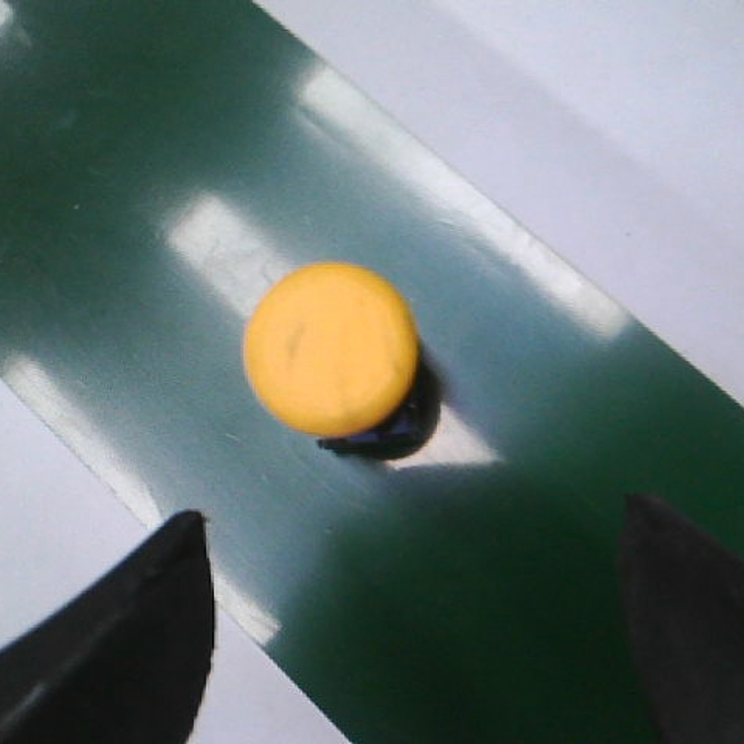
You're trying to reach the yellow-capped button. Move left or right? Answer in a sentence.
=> Relative to the gripper, the yellow-capped button is on the left.
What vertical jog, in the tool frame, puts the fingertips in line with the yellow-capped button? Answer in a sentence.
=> In gripper coordinates, the vertical delta from the gripper's pointing axis to the yellow-capped button is 3 centimetres up.
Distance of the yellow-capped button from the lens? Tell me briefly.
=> The camera depth at the yellow-capped button is 13 centimetres.
